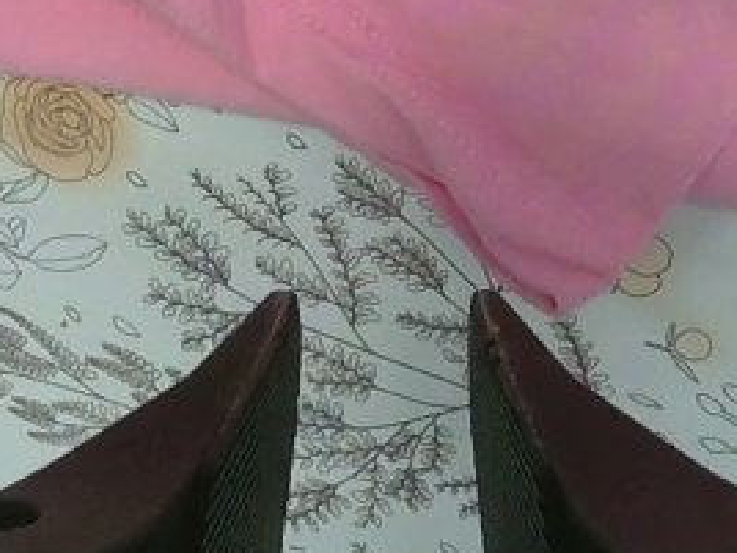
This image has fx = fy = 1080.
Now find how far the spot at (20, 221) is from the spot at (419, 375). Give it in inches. I'd say 3.7 inches.
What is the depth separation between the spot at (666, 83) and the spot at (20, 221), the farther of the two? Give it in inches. Estimated 2.6 inches.
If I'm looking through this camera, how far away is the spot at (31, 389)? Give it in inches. I'd say 10.2 inches.
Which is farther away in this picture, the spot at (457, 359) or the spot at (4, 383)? The spot at (4, 383) is deeper.
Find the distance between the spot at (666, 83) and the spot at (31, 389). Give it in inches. roughly 6.5 inches
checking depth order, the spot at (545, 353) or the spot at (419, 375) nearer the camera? The spot at (545, 353) is closest.
